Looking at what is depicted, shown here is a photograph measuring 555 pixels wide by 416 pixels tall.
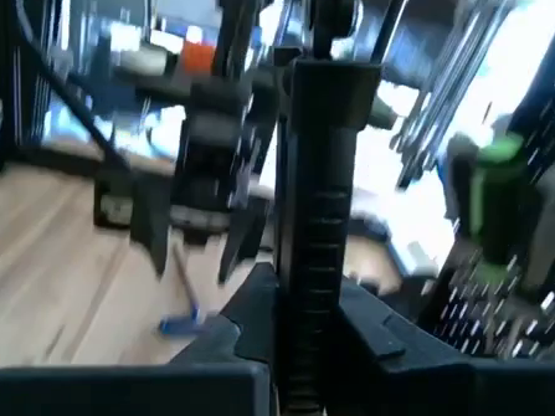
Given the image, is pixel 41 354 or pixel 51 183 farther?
pixel 51 183

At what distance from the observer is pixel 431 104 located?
32.9cm

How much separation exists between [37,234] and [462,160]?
1.776 feet

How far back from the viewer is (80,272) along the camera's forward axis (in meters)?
0.506

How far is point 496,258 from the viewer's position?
0.296m

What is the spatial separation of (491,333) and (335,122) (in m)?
0.340

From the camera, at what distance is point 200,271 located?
0.578 m

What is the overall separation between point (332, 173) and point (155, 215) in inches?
10.55

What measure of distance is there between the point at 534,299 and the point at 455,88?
0.532 feet

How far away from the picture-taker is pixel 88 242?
1.855 feet

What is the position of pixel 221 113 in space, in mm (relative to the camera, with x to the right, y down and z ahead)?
(-51, -85, 360)

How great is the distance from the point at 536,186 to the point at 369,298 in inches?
8.50

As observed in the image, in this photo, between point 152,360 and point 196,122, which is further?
point 152,360

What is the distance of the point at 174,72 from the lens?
1130 mm

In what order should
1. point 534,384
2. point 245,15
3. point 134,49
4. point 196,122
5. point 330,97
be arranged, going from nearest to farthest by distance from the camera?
point 534,384
point 330,97
point 196,122
point 245,15
point 134,49

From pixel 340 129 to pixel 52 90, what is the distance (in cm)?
71.0

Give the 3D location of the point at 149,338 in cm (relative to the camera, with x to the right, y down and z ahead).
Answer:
(-14.5, 14.8, 44.5)

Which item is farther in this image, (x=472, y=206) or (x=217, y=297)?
(x=217, y=297)

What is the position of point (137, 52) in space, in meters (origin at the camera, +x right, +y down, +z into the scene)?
(-0.353, -0.389, 0.991)

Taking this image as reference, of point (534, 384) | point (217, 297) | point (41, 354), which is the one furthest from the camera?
point (217, 297)

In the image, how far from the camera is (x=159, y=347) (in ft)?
1.439

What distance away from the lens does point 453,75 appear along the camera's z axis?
1.033 feet

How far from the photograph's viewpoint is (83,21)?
2401 mm
